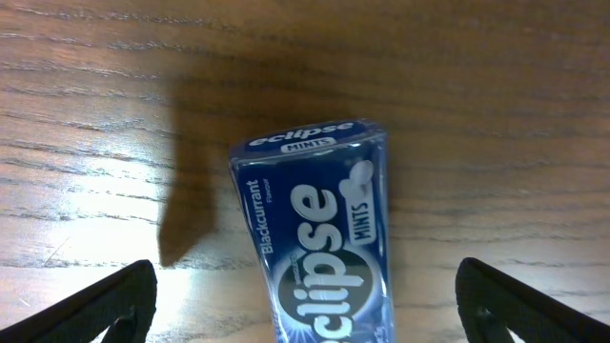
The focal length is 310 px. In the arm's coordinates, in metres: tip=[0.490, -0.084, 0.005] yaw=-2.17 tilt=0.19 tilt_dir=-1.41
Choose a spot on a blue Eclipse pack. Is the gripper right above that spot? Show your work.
Blue Eclipse pack: pixel (308, 171)
Going straight down, the gripper lands at: (301, 283)
Gap right in the picture ≈ 0.000 m
Gap up in the picture ≈ 0.039 m
Picture right, in the arm's axes = (cos(yaw), sin(yaw)) = (cos(-2.17), sin(-2.17)) = (-0.564, -0.826)
Picture up, in the arm's axes = (-sin(yaw), cos(yaw)) = (0.826, -0.564)
Move = gap right × picture right + gap up × picture up = 0.000 × (-0.564, -0.826) + 0.039 × (0.826, -0.564) = (0.032, -0.022) m
Target = tip + move = (0.490, -0.084) + (0.032, -0.022) = (0.522, -0.106) m
Distance to move = √(0.032² + (-0.022)²) = 0.039 m
Lined up (within 0.02 m)? 0.039 ≥ 0.02, so no
